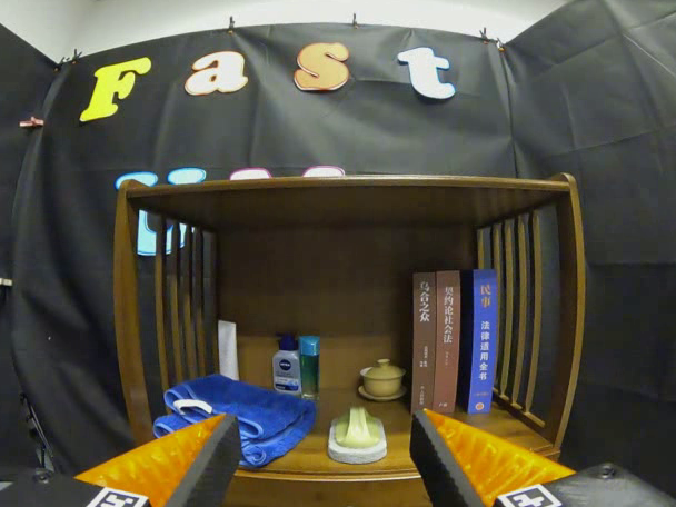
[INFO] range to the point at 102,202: 39.1 inches
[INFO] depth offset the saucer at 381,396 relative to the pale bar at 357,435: 8.0 inches
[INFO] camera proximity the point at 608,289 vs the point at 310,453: the point at 310,453
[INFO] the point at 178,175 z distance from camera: 40.3 inches
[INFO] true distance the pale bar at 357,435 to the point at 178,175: 38.4 inches
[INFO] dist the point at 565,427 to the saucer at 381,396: 13.0 inches
